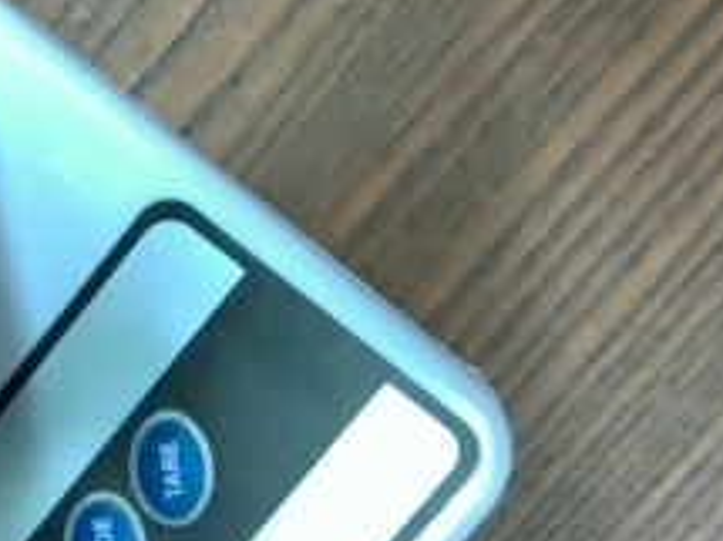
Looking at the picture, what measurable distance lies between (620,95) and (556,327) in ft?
0.112

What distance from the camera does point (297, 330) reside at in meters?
0.145

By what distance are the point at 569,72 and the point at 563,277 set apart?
0.029 metres

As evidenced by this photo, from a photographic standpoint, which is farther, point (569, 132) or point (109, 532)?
point (569, 132)

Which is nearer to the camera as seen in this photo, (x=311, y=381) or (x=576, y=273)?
(x=311, y=381)

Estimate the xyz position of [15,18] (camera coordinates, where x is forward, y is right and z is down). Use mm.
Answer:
(138, -45, -33)

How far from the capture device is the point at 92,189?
0.454 feet

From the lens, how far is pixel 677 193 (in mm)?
168

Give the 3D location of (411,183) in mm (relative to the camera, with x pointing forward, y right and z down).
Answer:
(164, 6, -13)

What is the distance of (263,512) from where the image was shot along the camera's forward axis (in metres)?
0.148

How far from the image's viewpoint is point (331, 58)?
0.531 feet

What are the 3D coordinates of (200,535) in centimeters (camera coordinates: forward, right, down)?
(14.7, -2.2, 3.6)

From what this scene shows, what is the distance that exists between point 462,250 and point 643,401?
3.4cm

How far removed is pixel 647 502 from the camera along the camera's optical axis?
17.1 cm

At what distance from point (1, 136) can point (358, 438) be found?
0.062m

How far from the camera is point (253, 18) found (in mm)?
160

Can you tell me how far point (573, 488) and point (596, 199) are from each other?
0.042 meters

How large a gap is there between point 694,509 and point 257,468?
2.61 inches

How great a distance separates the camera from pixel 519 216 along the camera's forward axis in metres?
0.166

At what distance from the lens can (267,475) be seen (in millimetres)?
147
